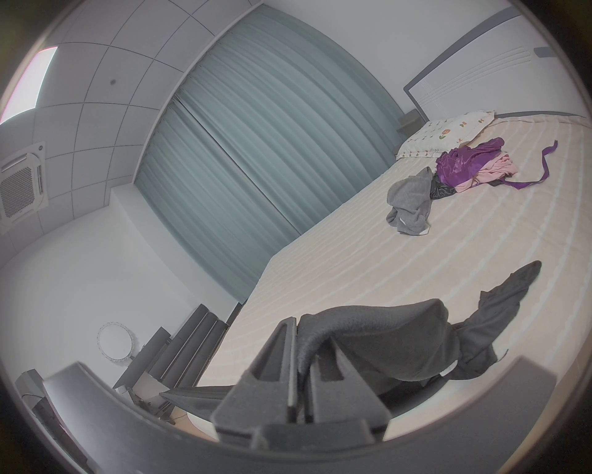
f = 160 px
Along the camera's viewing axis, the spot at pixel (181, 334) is 1.57 meters out.
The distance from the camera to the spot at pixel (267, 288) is 1.01 meters.
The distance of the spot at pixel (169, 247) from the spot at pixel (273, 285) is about 2.10 meters.
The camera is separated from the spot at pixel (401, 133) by 1.27 meters.
